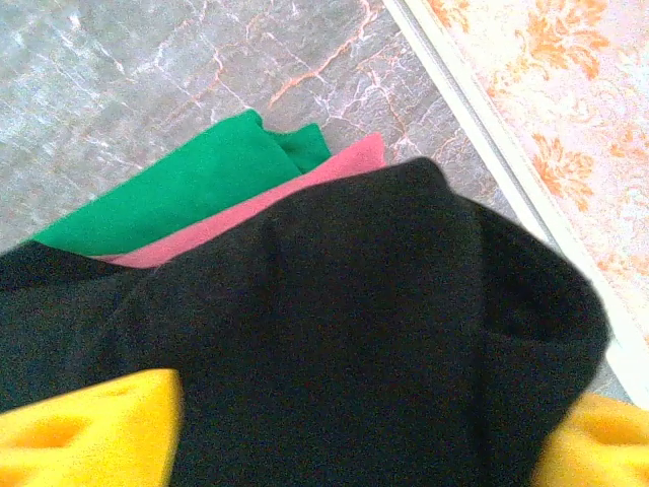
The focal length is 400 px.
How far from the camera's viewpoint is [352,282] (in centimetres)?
9.6

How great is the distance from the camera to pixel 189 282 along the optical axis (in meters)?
0.113

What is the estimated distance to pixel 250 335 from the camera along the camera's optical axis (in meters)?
0.098

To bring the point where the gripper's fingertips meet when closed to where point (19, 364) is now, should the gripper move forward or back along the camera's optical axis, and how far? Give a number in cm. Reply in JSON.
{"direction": "forward", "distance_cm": 3.0}

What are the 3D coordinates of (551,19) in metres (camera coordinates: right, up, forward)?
(0.110, 0.109, 0.194)

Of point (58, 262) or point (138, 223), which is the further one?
point (138, 223)

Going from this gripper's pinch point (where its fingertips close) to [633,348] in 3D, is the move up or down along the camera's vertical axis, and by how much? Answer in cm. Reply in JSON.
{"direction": "down", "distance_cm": 2.7}

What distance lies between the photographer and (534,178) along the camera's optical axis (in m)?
0.241

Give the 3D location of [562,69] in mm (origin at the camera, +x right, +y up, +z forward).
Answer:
(121, 89, 204)

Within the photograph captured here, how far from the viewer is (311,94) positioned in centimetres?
22.3

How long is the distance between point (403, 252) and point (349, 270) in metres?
0.014

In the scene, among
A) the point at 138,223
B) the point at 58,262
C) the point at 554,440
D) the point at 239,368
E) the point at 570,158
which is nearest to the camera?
the point at 554,440

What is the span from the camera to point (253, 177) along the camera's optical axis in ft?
0.620

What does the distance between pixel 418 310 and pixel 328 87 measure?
0.171m

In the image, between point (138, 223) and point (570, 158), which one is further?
point (570, 158)

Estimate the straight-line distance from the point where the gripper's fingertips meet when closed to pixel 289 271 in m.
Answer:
0.031

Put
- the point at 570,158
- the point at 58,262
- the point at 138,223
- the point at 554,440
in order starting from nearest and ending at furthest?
the point at 554,440 → the point at 58,262 → the point at 138,223 → the point at 570,158

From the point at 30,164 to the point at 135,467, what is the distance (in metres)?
0.205

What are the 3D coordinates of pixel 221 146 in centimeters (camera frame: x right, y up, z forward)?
(-5.2, 4.5, 19.1)

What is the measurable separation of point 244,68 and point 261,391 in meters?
0.189

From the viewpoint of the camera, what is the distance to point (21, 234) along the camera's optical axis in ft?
0.697

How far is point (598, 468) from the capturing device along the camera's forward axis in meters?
0.058

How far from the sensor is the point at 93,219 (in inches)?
7.21

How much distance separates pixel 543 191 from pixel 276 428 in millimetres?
221

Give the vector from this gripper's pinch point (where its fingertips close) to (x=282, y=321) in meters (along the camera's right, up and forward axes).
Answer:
(-0.012, 0.015, 0.005)

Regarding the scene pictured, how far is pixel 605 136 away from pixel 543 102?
37mm

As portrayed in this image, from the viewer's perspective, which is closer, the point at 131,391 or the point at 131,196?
the point at 131,391
